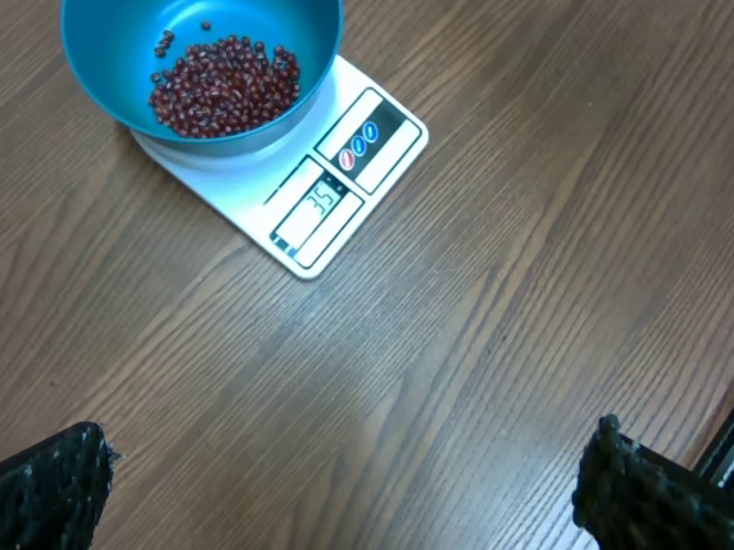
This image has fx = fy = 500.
Not the pixel distance, the real one: how far is the spot at pixel x=407, y=271 from the spot at pixel x=329, y=387? Answer: Around 10.4 cm.
From the camera's point of view, is the spot at pixel x=381, y=193 more than 20 cm away? Write 1 for yes and 0 for no. Answer: 1
For the spot at pixel x=425, y=95 and the spot at pixel x=175, y=413, whose distance to the camera is larger? Answer: I think the spot at pixel x=425, y=95.
Let me know the depth of the spot at pixel x=329, y=387. Answer: It's roughly 35.8 cm from the lens.
